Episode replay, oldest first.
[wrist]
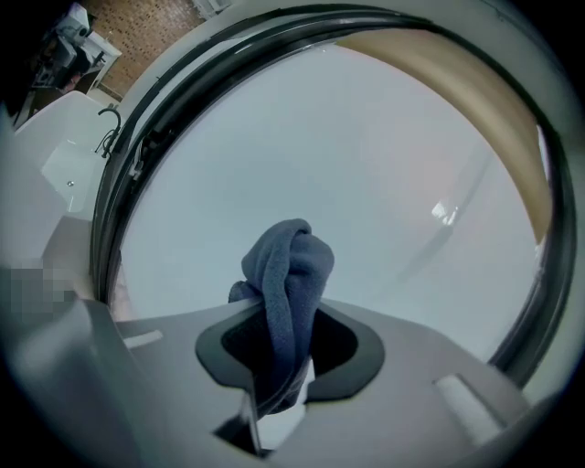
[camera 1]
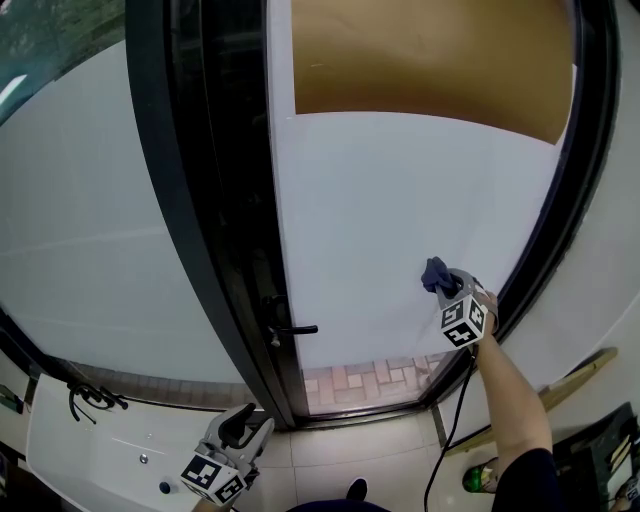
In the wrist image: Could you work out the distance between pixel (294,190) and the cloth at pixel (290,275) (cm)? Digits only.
9.0
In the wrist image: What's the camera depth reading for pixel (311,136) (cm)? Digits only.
14.2
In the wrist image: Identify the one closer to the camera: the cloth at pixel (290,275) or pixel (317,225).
cloth at pixel (290,275)
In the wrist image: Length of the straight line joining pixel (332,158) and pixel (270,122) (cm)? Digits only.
10.5
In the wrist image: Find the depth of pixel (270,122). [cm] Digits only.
15.9
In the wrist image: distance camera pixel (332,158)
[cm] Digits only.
13.3
